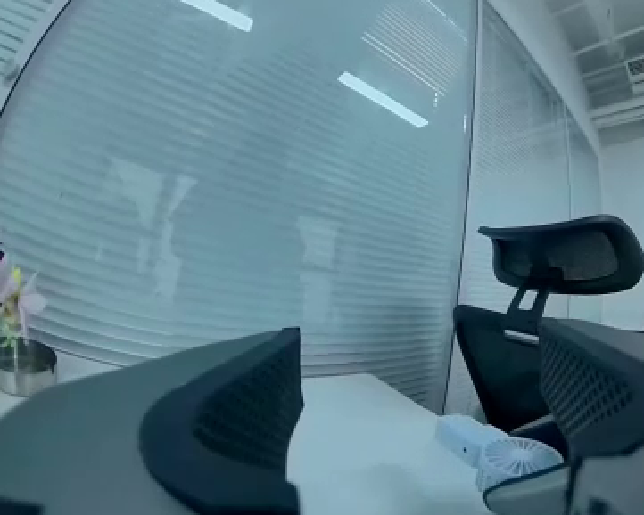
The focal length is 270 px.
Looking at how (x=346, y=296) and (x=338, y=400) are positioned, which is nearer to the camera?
(x=338, y=400)

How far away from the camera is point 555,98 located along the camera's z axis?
3.520ft

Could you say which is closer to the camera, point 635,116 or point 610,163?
point 635,116

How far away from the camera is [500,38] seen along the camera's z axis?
789 mm

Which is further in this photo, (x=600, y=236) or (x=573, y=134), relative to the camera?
(x=573, y=134)

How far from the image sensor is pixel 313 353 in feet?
1.92

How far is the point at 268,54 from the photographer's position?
0.47 meters

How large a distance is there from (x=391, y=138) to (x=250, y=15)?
0.43 metres

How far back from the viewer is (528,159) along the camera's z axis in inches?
35.58

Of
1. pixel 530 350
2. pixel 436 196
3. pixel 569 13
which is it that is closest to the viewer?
pixel 530 350

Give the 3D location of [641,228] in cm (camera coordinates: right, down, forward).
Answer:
(278.3, -4.3, 133.1)

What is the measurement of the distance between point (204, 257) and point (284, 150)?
24.6 centimetres

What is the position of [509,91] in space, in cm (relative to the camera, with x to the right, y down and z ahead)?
(79.0, -71.2, 82.3)

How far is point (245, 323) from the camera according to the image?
0.53m

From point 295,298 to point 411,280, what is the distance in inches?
11.71

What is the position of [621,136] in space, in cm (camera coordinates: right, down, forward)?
(293.7, -106.5, 139.5)

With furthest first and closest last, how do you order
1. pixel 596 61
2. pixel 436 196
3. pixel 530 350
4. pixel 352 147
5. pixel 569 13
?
pixel 596 61, pixel 569 13, pixel 436 196, pixel 352 147, pixel 530 350

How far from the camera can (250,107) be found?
48.3 centimetres

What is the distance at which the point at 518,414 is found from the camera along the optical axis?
19.64 inches

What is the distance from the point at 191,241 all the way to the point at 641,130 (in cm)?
351.3

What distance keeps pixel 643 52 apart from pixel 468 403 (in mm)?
3377

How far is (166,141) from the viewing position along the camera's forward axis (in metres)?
0.44

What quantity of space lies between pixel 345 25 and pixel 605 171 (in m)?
2.94
